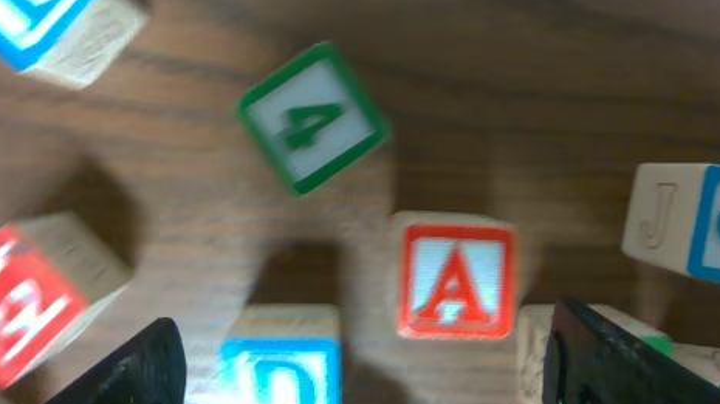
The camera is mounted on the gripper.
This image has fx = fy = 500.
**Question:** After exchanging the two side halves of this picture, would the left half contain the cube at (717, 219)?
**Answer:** Yes.

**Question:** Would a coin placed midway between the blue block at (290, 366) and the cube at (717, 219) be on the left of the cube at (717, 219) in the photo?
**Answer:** Yes.

